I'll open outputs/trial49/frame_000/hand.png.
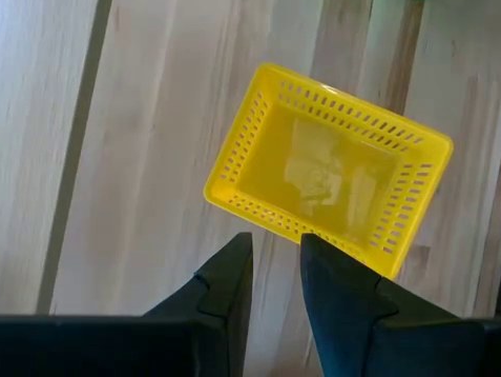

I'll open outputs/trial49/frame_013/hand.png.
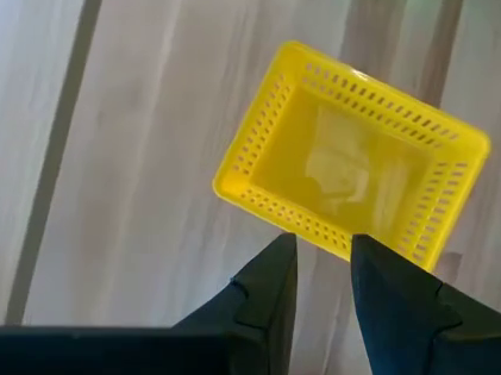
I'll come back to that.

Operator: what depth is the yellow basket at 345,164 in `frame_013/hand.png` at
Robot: 0.307 m.
